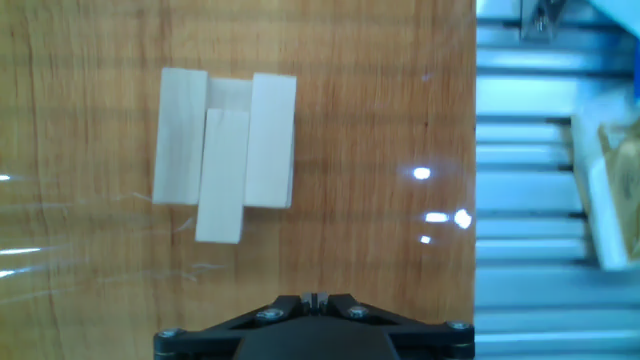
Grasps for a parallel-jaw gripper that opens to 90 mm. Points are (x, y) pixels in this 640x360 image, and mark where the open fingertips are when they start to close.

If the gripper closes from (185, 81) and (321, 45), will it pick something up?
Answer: No

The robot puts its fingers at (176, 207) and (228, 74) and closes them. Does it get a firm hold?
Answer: Yes

